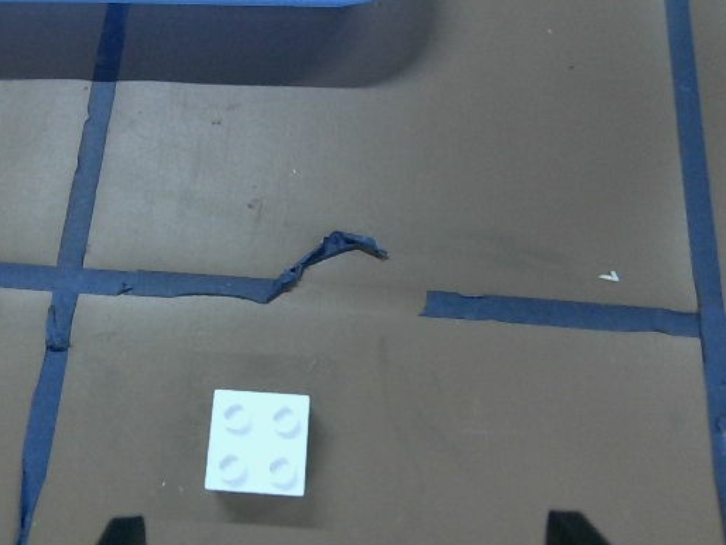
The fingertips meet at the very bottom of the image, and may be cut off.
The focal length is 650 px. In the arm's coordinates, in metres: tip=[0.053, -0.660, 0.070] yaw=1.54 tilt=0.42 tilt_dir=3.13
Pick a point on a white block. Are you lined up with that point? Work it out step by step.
White block: pixel (257, 428)
Where the gripper would land: (332, 527)
Gap right in the picture ≈ -0.024 m
Gap up in the picture ≈ 0.031 m
Picture right, in the arm's axes = (cos(yaw), sin(yaw)) = (cos(1.54), sin(1.54)) = (0.031, 1.000)
Picture up, in the arm's axes = (-sin(yaw), cos(yaw)) = (-1.000, 0.031)
Move = gap right * picture right + gap up * picture up = -0.024 * (0.031, 1.000) + 0.031 * (-1.000, 0.031) = (-0.032, -0.023) m
Target = tip + move = (0.053, -0.660) + (-0.032, -0.023) = (0.021, -0.683) m
Distance to move = sqrt((-0.032)^2 + (-0.023)^2) = 0.039 m
Lined up (within 0.02 m)? 0.039 >= 0.02, so no
